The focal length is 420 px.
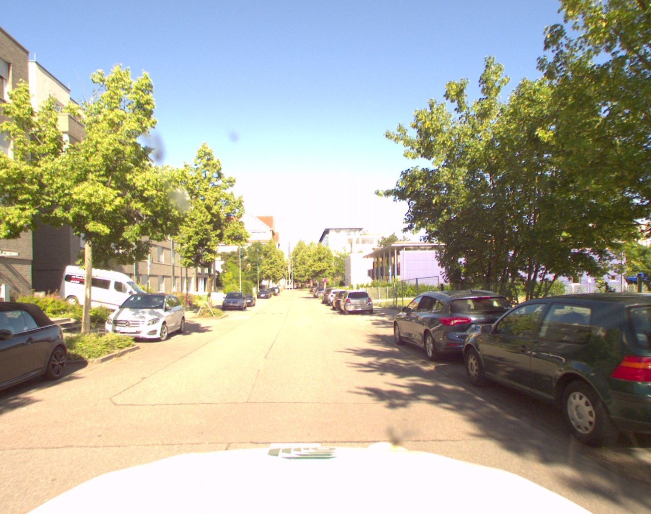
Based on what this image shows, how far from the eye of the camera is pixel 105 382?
7126mm

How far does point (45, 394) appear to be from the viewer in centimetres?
623

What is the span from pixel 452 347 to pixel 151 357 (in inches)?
275

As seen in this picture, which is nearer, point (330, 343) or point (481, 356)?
point (481, 356)

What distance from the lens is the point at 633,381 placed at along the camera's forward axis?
3735 millimetres

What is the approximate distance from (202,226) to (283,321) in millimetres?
6894

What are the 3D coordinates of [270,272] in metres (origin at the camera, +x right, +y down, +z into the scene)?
(-9.68, 2.66, 71.01)

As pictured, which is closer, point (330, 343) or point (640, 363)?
point (640, 363)

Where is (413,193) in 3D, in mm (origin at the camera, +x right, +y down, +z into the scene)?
(3570, -2571, 17991)

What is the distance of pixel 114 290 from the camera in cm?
2264

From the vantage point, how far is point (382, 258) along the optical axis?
7619 centimetres

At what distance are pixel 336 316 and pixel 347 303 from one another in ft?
4.48

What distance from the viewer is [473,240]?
656 inches

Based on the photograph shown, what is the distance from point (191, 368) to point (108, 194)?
4170 millimetres

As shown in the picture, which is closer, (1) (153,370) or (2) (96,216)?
(1) (153,370)

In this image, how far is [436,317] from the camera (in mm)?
8788

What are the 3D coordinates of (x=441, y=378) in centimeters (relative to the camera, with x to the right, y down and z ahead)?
(197, 209, 726)

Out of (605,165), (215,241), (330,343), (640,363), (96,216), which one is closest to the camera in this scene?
(640,363)

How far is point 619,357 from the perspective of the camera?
12.8 feet

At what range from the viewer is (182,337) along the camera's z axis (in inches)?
561

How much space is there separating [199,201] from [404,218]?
11.1m

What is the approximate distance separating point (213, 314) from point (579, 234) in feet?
63.6

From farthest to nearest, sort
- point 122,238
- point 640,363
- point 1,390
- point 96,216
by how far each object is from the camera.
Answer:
1. point 122,238
2. point 96,216
3. point 1,390
4. point 640,363
